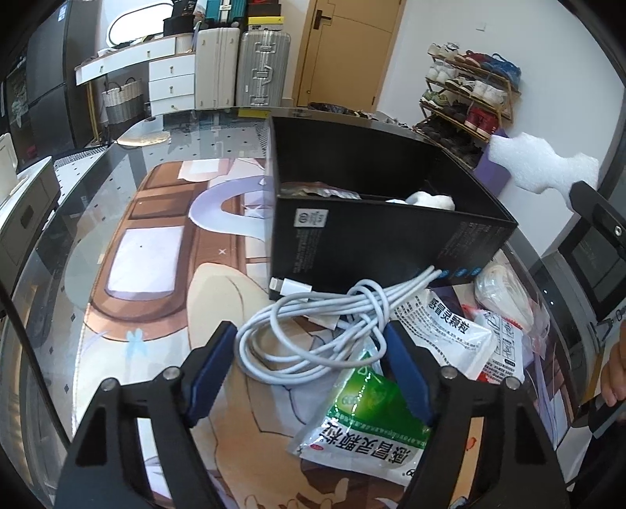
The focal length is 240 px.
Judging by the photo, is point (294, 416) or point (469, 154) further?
point (469, 154)

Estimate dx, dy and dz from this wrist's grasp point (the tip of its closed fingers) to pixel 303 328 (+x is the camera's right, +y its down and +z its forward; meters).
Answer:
(-0.004, 0.004, 0.005)

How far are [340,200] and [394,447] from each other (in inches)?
4.75

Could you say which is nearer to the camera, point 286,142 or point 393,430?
point 393,430

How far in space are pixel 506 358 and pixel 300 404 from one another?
134 mm

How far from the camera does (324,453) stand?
0.087m

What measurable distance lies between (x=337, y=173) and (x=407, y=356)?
17.5 centimetres

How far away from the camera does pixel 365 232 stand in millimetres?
112

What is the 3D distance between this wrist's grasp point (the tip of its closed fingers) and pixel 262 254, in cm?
6.3

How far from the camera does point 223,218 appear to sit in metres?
0.183

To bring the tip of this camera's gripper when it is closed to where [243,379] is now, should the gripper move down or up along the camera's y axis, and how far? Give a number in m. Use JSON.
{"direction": "down", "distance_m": 0.027}

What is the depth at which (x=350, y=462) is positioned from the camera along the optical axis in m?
0.084

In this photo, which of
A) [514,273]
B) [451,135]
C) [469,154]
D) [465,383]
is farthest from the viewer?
[451,135]

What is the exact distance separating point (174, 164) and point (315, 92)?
2.307m

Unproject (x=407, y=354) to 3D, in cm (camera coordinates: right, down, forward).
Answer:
(3.6, 3.6, 8.2)

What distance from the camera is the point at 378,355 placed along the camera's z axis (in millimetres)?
103

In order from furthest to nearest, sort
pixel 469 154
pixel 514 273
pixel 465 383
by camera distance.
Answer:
pixel 469 154 → pixel 514 273 → pixel 465 383

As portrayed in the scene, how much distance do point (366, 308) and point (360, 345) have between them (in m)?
0.019

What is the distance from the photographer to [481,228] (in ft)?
0.415

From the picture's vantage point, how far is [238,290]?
0.472 feet

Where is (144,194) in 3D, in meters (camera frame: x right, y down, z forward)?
(-0.165, -0.064, 0.188)

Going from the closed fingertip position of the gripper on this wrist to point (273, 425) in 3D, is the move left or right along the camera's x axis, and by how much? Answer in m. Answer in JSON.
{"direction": "left", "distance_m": 0.019}

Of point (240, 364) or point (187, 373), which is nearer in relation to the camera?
point (187, 373)

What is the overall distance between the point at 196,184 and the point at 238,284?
0.129 m

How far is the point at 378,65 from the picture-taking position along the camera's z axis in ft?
5.908

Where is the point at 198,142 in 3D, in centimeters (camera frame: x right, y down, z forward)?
(-16.2, -16.8, 28.6)

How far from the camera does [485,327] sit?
0.122 meters
